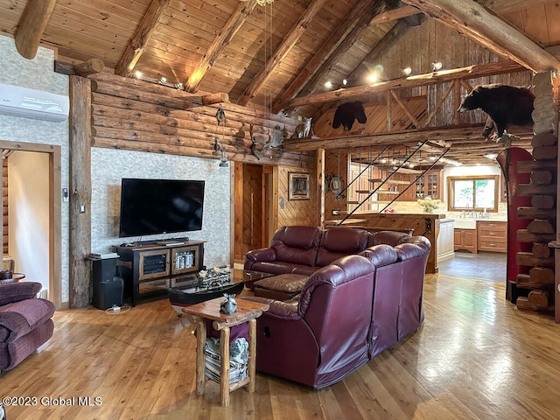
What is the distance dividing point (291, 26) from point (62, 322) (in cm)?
568

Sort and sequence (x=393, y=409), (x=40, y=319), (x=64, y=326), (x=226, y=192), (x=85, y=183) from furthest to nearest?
1. (x=226, y=192)
2. (x=85, y=183)
3. (x=64, y=326)
4. (x=40, y=319)
5. (x=393, y=409)

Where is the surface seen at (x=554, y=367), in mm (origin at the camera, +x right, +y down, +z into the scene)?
(2317, 1334, 3467)

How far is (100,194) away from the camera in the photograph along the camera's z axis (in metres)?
5.62

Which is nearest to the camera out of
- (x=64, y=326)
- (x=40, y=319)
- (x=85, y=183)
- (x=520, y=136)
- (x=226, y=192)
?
(x=40, y=319)

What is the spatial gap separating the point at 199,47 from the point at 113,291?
3889 mm

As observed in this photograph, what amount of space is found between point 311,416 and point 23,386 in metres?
2.18

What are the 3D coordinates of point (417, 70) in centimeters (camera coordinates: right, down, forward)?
(284, -288, 846)

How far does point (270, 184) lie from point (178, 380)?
20.1ft

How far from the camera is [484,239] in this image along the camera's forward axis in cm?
1073

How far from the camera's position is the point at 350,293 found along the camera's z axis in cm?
305

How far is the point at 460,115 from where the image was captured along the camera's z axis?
24.8 feet

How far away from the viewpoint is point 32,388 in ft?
10.1

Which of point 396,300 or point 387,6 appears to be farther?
point 387,6

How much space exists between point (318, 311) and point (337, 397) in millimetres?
636

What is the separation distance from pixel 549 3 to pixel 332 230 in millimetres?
3639

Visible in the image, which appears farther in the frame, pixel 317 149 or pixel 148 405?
pixel 317 149

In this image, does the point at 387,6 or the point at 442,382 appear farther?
the point at 387,6

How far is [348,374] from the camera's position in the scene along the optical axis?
3.25 meters

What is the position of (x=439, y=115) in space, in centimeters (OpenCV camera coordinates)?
(301, -178, 775)

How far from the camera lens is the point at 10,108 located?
180 inches

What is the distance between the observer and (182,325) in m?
4.58

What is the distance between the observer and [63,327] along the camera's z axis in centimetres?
450
